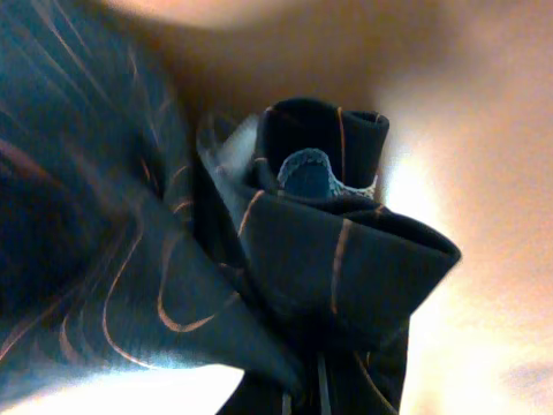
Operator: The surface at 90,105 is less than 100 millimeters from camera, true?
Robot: No.
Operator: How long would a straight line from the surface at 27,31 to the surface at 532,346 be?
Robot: 330 millimeters.
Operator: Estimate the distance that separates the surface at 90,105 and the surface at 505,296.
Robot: 253 millimeters.
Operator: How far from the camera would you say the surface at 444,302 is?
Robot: 212 millimeters.
